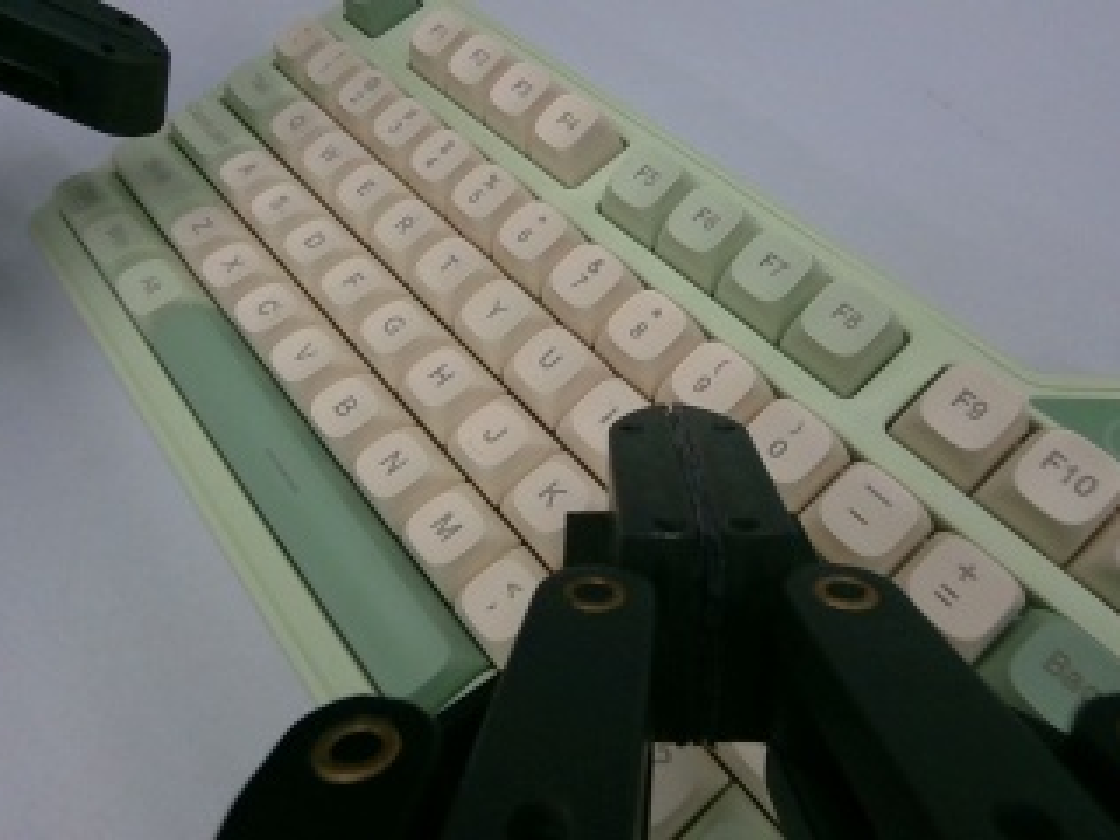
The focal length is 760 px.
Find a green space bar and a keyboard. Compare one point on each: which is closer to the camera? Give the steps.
Green space bar: pixel (418, 652), depth: about 13.6 cm
Keyboard: pixel (407, 267), depth: about 18.3 cm
Compare the depths: 13.6 < 18.3
Closer: green space bar
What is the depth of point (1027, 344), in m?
0.180
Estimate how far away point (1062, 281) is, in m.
0.187
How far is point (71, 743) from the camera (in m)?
0.162
